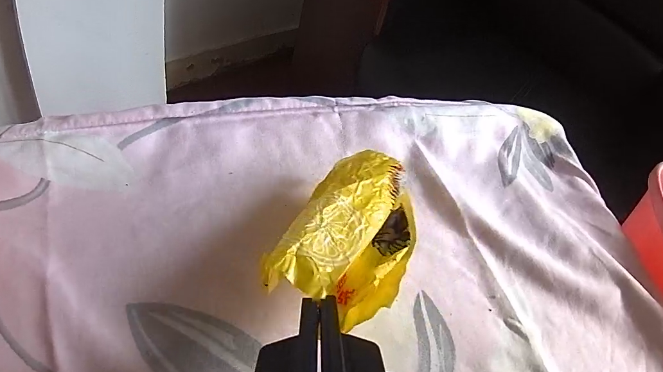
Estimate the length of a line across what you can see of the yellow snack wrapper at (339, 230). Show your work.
Real size ≈ 4.6 cm
Edges: (306, 205), (401, 277)
Apparent size = sqrt((401 - 306)^2 + (277 - 205)^2) = 119 px
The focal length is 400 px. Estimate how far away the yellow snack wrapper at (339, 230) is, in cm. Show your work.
Distance from the camera = focal length * real size / apparent size = 400 * 4.6 / 119 = 15.5 cm
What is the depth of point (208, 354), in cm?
13.9
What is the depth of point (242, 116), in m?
0.209
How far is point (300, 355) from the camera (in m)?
0.093
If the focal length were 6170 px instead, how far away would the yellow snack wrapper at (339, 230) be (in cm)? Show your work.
Distance from the camera = focal length * real size / apparent size = 6170 * 4.6 / 119 = 238.5 cm
